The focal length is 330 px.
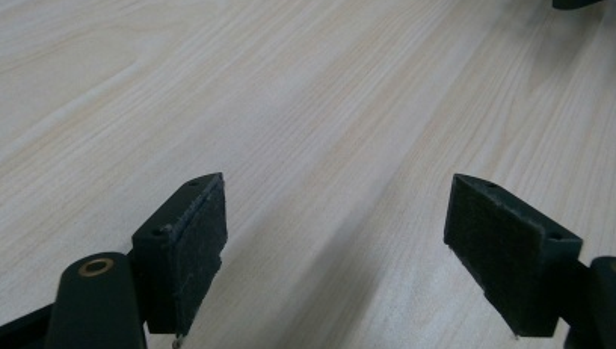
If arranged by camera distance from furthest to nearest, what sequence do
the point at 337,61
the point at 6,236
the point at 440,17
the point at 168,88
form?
the point at 440,17 > the point at 337,61 > the point at 168,88 > the point at 6,236

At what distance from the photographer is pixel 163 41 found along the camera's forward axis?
16.0cm

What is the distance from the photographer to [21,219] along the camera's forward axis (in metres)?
0.11

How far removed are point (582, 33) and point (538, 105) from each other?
0.10m

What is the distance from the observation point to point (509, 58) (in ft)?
0.67

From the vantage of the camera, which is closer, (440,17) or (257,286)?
(257,286)

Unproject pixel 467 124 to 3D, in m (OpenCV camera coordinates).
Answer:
(0.084, -0.026, 0.171)

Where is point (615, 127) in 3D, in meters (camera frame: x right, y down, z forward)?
(0.182, -0.028, 0.192)

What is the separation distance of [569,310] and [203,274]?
81 millimetres

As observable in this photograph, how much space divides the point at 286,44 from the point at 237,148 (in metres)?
0.07

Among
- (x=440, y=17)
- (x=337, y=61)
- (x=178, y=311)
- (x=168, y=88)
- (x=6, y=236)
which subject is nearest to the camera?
(x=178, y=311)

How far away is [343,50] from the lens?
0.18m

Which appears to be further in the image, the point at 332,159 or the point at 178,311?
the point at 332,159

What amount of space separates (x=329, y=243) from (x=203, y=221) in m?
0.06

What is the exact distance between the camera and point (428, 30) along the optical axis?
0.664ft

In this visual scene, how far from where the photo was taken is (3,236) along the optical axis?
109mm

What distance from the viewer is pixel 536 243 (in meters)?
0.07

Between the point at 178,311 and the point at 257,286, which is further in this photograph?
the point at 257,286

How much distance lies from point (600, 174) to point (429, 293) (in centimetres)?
12.6

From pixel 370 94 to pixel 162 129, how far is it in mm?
101

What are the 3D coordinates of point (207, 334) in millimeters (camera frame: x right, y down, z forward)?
(-33, 52, 107)

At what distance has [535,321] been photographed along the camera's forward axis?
7.0 cm

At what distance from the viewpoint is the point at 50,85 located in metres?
0.14
